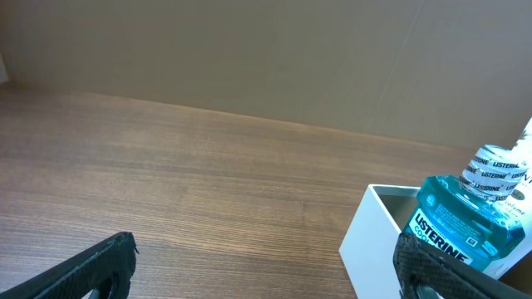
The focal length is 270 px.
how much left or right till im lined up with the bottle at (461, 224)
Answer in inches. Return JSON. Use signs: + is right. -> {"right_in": 6.1}
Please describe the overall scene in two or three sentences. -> The scene shows a brown, wood-grained surface in front of a plain greyish wall. On the right, a teal bottle of Listerine is positioned at an open white box. The two dark tips of a gripper are visible at the lower edges of the photo.
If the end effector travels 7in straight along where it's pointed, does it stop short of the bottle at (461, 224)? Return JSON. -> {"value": false}
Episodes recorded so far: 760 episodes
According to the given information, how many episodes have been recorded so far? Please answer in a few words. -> 760 episodes
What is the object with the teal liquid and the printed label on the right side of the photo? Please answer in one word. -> Bottle
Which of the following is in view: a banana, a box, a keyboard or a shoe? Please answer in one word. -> Box
